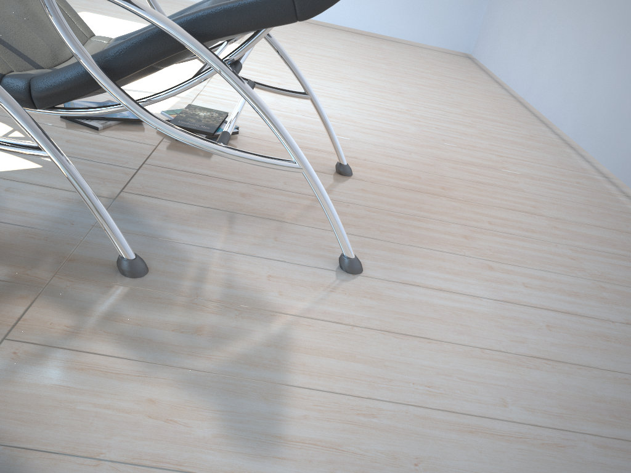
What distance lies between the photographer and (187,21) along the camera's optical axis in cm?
138

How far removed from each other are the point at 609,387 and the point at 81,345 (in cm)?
130

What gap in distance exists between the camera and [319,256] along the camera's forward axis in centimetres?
170

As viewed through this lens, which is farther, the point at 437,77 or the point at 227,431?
the point at 437,77

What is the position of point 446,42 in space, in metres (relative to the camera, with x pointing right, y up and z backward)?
(1.43, 2.12, -5.96)

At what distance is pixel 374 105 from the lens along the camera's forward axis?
11.3 ft

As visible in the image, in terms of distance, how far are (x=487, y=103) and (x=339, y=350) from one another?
3340 millimetres

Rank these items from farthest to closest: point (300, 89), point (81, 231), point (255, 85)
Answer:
point (300, 89)
point (255, 85)
point (81, 231)

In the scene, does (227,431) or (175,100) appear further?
(175,100)

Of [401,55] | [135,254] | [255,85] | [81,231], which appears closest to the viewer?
[135,254]

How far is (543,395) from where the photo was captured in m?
1.34

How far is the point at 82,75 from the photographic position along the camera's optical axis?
1439 mm

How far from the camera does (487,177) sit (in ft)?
8.75

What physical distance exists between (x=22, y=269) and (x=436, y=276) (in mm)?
1176

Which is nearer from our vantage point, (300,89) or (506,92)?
(300,89)

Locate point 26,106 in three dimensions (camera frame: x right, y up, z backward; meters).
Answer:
(-0.79, 0.35, -1.49)

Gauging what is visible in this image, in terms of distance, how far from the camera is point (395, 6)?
5798 mm

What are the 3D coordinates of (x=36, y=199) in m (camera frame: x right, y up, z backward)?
(-0.85, 0.11, -1.65)

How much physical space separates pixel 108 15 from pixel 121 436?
397cm

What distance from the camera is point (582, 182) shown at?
2910mm

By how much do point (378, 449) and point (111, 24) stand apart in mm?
3751

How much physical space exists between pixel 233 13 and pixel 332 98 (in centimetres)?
205

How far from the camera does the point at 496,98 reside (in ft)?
14.4
